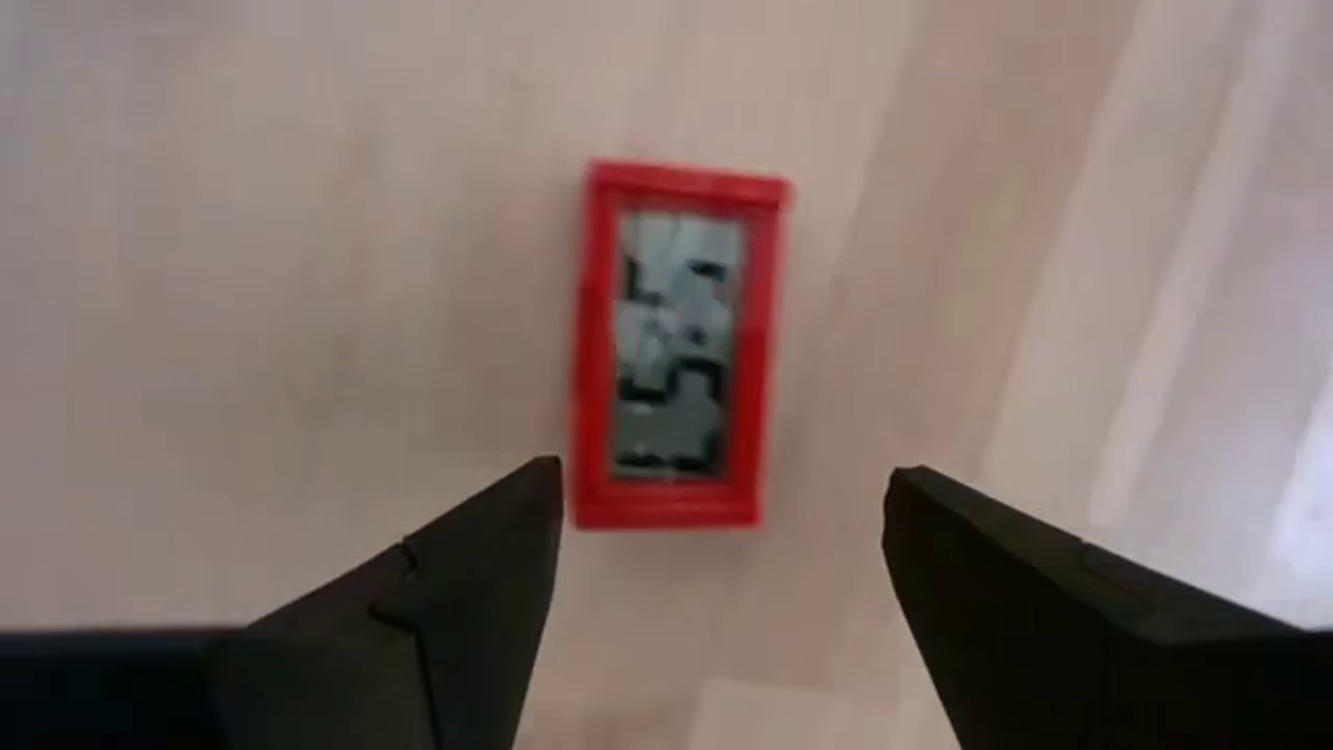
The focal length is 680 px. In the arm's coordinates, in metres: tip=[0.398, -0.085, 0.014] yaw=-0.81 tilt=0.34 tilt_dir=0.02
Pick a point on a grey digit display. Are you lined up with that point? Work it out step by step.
Grey digit display: pixel (677, 346)
Spot straight below the gripper: (700, 460)
Error right in the picture ~ -0.005 m
Error up in the picture ~ 0.021 m
Picture right, in the arm's axes = (cos(yaw), sin(yaw)) = (cos(-0.81), sin(-0.81)) = (0.689, -0.724)
Picture up, in the arm's axes = (-sin(yaw), cos(yaw)) = (0.724, 0.689)
Move = error right * picture right + error up * picture up = -0.005 * (0.689, -0.724) + 0.021 * (0.724, 0.689) = (0.012, 0.018) m
Goal = tip + move = (0.398, -0.085) + (0.012, 0.018) = (0.410, -0.067) m
Length of the move = sqrt(0.012**2 + 0.018**2) = 0.022 m
Lined up (within 0.02 m)? 0.022 >= 0.02, so no
